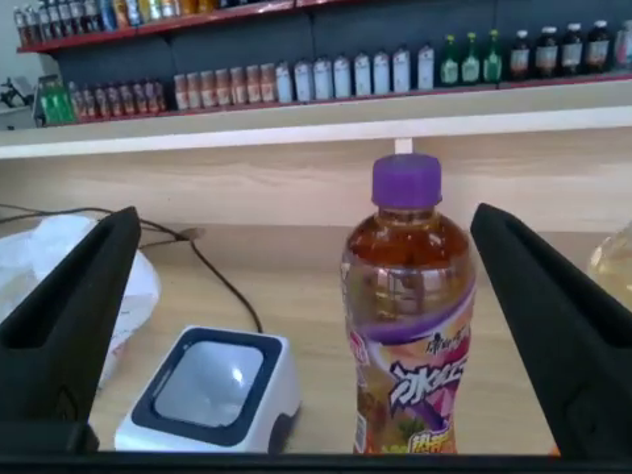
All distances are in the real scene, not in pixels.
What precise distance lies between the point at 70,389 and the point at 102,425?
0.336 meters

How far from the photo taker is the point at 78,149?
0.596 metres

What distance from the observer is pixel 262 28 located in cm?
208.0

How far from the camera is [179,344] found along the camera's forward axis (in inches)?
13.13

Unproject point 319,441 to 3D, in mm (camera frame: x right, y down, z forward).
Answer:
(2, 155, 328)

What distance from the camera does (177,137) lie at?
540 mm

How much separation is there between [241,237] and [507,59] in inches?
62.22

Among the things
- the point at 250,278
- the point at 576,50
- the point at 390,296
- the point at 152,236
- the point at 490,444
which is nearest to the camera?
the point at 390,296

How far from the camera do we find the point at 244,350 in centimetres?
32.5

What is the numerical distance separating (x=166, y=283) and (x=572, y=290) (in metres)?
0.529

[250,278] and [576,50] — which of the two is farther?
[576,50]

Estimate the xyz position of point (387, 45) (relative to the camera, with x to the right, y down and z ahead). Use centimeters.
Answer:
(32.8, -88.1, 201.9)

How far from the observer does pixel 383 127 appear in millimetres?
469

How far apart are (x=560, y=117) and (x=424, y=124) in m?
0.121

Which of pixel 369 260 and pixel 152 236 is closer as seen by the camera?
pixel 369 260

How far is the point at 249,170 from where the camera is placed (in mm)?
655

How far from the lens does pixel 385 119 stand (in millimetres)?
481

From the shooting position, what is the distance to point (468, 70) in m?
1.817

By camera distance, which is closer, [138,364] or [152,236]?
[138,364]

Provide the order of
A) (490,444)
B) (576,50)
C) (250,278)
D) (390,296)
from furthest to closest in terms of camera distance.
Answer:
(576,50) → (250,278) → (490,444) → (390,296)

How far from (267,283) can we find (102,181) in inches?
15.95

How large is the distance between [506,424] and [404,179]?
0.840ft

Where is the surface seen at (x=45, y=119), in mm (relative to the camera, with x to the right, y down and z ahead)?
(-1444, -631, 2186)
